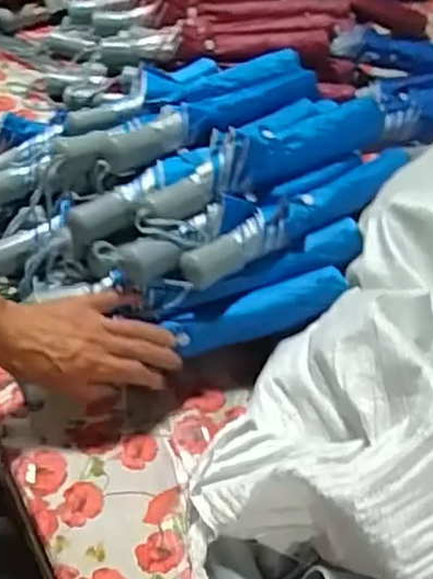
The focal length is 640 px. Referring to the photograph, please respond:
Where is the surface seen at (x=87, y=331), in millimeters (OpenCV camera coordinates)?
(-117, 40, 586)

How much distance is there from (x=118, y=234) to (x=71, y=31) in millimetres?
573

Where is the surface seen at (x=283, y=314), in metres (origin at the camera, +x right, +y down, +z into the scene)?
(0.068, 0.027, 0.646)

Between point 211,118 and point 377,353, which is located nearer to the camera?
point 377,353

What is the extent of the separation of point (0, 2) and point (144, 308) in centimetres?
69.7

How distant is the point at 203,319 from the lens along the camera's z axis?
0.631 meters

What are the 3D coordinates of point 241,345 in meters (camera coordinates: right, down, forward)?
(0.026, 0.059, 0.653)

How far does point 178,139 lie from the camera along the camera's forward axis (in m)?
0.715

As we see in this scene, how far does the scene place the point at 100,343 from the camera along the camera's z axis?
1.929 ft

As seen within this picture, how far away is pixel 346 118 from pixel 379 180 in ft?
0.260

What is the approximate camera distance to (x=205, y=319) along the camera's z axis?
0.631 m

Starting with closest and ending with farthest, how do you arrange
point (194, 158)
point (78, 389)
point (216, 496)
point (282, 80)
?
point (216, 496)
point (78, 389)
point (194, 158)
point (282, 80)

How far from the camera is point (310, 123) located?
747 mm

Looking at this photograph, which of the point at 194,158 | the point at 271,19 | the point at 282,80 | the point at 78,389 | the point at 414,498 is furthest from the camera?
the point at 271,19

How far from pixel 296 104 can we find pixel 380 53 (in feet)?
1.191

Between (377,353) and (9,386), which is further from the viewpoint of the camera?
(9,386)

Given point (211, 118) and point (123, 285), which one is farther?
point (211, 118)

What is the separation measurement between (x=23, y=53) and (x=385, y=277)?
2.447ft

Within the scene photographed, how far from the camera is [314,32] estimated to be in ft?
3.239

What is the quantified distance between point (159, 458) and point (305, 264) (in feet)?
0.809

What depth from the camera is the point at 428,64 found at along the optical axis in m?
1.018

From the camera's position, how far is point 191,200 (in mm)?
651

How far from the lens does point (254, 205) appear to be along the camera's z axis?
0.673 m
